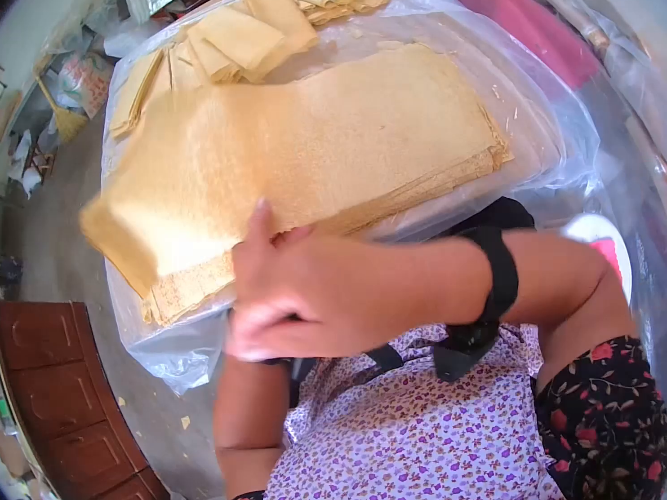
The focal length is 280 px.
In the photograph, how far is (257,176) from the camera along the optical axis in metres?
0.35

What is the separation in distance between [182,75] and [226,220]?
1.767ft

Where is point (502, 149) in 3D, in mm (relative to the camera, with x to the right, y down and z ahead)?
(285, -175, 385)

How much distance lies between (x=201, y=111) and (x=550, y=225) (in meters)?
0.82

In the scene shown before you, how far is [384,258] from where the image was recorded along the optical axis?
174 millimetres

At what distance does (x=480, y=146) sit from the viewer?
1.265ft

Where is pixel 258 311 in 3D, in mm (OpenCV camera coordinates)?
(-48, 39, 167)

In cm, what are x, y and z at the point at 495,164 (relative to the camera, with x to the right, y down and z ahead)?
(26.7, -14.5, 38.7)

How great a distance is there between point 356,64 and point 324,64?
0.06 metres

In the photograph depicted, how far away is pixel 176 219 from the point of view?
1.014 feet

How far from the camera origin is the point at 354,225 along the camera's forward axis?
397 mm

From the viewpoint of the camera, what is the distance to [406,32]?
45.6cm

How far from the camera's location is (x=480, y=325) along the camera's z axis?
0.18 metres

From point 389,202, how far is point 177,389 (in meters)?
0.88

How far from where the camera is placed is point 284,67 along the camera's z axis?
476 millimetres

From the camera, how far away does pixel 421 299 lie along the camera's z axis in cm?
15.9
